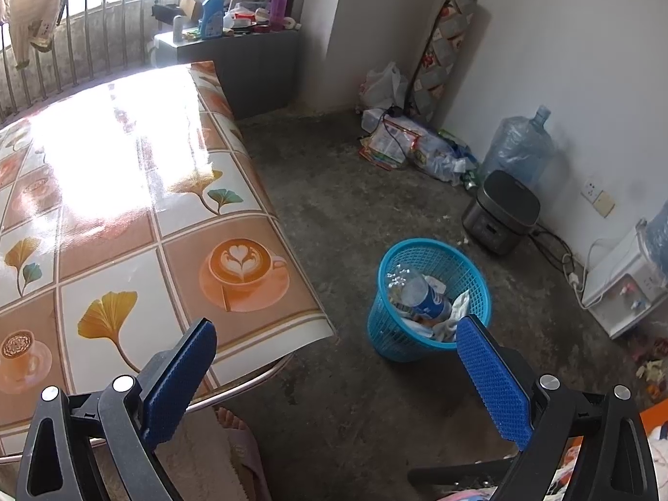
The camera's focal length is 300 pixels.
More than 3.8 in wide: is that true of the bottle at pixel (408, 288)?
No.
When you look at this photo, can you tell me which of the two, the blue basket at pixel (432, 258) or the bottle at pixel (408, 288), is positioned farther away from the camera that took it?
The blue basket.
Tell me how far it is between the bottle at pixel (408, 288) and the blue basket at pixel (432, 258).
About 159 mm.
